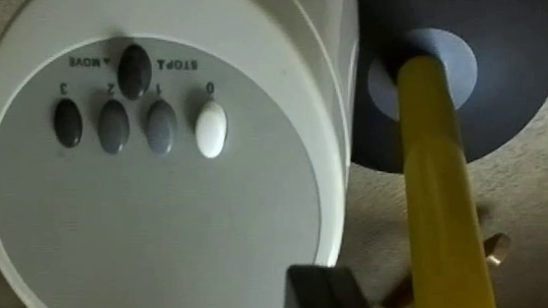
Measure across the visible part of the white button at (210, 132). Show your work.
True span ≈ 1.9 cm
Endpoints: (210, 100), (210, 157)
Span in the image = 157 - 100 = 57 px
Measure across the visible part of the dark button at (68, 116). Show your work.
True span ≈ 1.7 cm
Endpoints: (68, 98), (68, 147)
Span in the image = 147 - 98 = 49 px
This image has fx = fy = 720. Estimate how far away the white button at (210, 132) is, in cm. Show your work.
Distance = focal length * true span / span in the image = 720 * 1.9 / 57 = 24.0 cm
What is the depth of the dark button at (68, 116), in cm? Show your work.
Distance = focal length * true span / span in the image = 720 * 1.7 / 49 = 25.0 cm
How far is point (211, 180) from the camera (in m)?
0.260
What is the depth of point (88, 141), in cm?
26.1
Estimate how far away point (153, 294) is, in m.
0.290
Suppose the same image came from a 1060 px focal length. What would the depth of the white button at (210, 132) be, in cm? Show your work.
Distance = focal length * true span / span in the image = 1060 * 1.9 / 57 = 35.3 cm
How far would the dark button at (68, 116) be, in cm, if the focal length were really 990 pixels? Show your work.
Distance = focal length * true span / span in the image = 990 * 1.7 / 49 = 34.3 cm
